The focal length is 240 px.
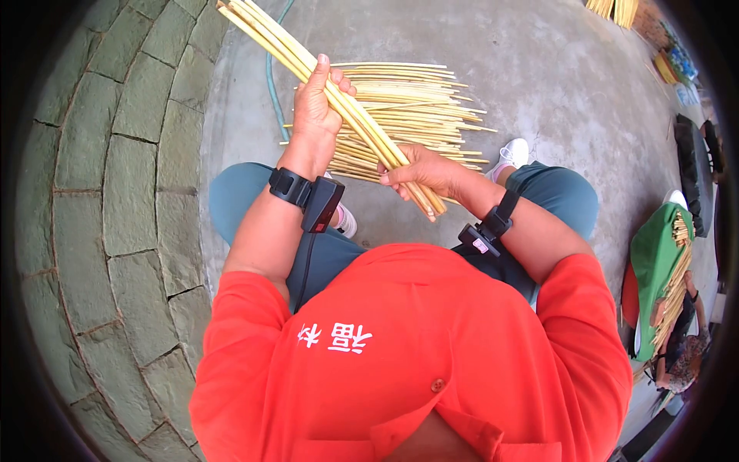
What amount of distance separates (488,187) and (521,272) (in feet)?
0.48

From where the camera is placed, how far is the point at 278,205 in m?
0.27

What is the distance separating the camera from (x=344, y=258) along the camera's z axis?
1.310ft

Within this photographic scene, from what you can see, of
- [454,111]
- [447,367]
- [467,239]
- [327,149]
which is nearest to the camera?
[447,367]

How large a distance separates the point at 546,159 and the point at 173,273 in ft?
4.67

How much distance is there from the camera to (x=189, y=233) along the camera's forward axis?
28.33 inches

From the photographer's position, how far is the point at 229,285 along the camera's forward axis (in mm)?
244

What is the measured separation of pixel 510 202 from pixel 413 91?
0.62 m

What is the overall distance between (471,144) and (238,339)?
2.601 ft

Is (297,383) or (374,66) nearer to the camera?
(297,383)

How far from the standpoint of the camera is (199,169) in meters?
0.77

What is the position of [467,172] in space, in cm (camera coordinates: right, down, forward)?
(13.2, -7.6, 29.8)

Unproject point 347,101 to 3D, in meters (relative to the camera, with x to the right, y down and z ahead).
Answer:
(-0.032, -0.170, 0.283)

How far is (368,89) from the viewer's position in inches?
28.78

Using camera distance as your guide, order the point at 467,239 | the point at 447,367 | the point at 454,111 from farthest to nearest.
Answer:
the point at 454,111 → the point at 467,239 → the point at 447,367

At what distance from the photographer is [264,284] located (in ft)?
0.89

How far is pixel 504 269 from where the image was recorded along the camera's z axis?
333 millimetres

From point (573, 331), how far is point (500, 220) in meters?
0.18

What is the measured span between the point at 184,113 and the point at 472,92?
1122mm

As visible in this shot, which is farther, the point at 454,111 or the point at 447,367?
the point at 454,111

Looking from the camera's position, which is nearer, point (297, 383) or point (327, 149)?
point (297, 383)

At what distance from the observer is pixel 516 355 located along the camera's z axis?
0.15 m

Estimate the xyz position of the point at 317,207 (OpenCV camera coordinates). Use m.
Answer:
(-0.064, -0.024, 0.275)
